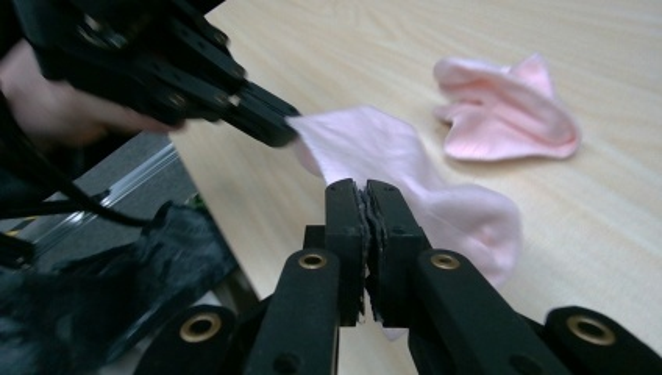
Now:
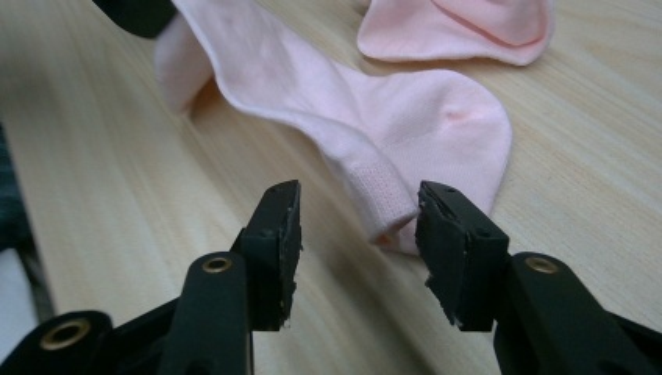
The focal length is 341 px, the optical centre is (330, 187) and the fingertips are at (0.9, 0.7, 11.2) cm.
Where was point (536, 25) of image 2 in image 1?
[569, 132]
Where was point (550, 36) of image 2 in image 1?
[580, 137]
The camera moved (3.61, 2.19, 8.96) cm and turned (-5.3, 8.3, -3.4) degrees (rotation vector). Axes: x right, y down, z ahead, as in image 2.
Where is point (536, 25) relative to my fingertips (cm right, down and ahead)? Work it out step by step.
In image 1: (569, 132)
Lens distortion: small
With the camera's turn undone = (569, 132) rotated by (5.3, -8.3, 3.4) degrees = (508, 117)
Shift in y = 117 − 25 = 92 px
Pixels from centre = 117 − 187 = -70 px
Depth = (focal length × move down − pixels from centre × move ahead) ÷ shift = (341 × 2.19 − (-70) × 8.96) ÷ 92 = (746.79 − (-627.2)) ÷ 92 = 1373.99 ÷ 92 = 14.9 cm
Right of the camera = (x − centre x) × depth ÷ focal length = (536 − 330) × 14.9 ÷ 341 = 9.0 cm
Down from the camera = (y − centre y) × depth ÷ focal length = (25 − 187) × 14.9 ÷ 341 = -7.1 cm
From the fingertips = (right, down, depth) − fingertips = (9.0, -7.1, 14.9) − (0.9, 0.7, 11.2) = (8.1, -7.8, 3.7) cm
Between the fingers? no
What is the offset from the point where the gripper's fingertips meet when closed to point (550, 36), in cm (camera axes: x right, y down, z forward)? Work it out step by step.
In image 1: (580, 137)
Lens distortion: small
With the camera's turn undone = (580, 137) rotated by (5.3, -8.3, 3.4) degrees = (517, 123)
Shift in y = 123 − 36 = 87 px
Pixels from centre = 123 − 187 = -64 px
Depth = (focal length × move down − pixels from centre × move ahead) ÷ shift = (341 × 2.19 − (-64) × 8.96) ÷ 87 = (746.79 − (-573.44)) ÷ 87 = 1320.23 ÷ 87 = 15.2 cm
Right of the camera = (x − centre x) × depth ÷ focal length = (550 − 330) × 15.2 ÷ 341 = 9.8 cm
Down from the camera = (y − centre y) × depth ÷ focal length = (36 − 187) × 15.2 ÷ 341 = -6.7 cm
From the fingertips = (right, down, depth) − fingertips = (9.8, -6.7, 15.2) − (0.9, 0.7, 11.2) = (8.9, -7.4, 4.0) cm
Between the fingers? no
